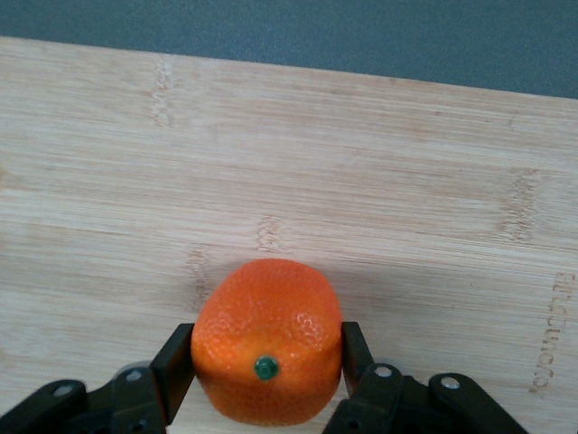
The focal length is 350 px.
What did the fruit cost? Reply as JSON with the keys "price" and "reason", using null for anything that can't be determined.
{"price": null, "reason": "The photo does not show what the fruit cost."}
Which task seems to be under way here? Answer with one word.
Grasping
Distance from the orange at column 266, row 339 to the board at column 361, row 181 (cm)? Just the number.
9.0
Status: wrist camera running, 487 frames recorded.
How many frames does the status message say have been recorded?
487 frames
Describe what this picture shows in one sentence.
A black two-fingered gripper has its fingers on either side of an orange citrus fruit, above a light wooden surface with a dark blue-green area beyond it.
